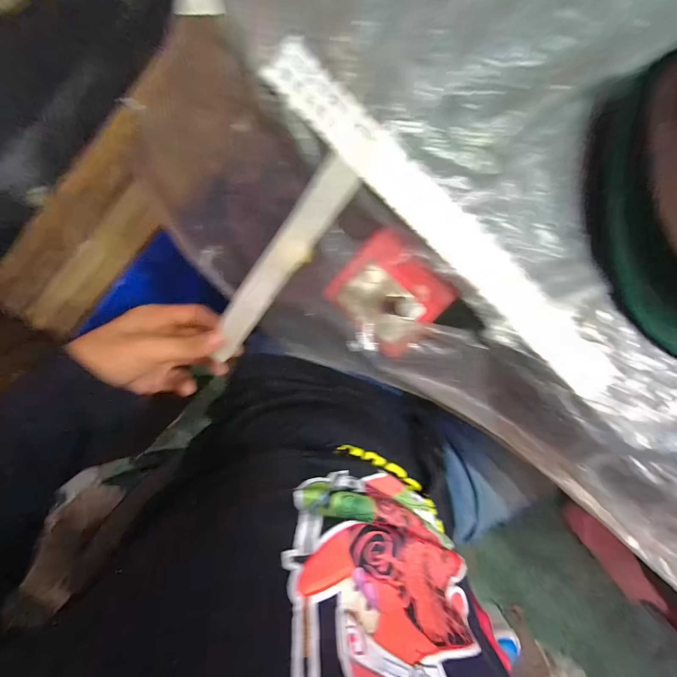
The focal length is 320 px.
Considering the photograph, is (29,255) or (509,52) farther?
(29,255)

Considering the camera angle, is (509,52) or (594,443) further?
(594,443)

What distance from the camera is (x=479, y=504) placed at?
454 millimetres

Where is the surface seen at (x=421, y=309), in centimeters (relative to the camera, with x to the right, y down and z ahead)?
(6.6, -2.3, 25.6)

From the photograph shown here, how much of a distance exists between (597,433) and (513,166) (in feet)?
0.691

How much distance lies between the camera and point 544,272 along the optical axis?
0.228m

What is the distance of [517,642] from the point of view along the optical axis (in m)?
1.162

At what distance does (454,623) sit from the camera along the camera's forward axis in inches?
9.38

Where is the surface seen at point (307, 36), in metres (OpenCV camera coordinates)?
(-0.019, -0.189, 0.203)

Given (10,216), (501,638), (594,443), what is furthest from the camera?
(501,638)

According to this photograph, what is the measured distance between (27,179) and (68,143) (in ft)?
0.296

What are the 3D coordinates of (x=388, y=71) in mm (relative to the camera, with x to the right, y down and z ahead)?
(32, -171, 208)

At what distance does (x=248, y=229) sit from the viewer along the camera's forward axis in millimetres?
275

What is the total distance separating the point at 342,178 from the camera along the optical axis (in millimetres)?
221

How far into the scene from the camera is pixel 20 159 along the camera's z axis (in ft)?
1.709

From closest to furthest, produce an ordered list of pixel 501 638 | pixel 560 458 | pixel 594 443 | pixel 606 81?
pixel 606 81, pixel 594 443, pixel 560 458, pixel 501 638

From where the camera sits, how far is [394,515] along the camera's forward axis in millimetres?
277

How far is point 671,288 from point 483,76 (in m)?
0.206

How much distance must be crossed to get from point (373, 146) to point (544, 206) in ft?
0.413

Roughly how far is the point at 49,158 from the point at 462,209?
69.1 centimetres

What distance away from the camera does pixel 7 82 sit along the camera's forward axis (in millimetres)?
460

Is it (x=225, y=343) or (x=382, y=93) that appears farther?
(x=225, y=343)
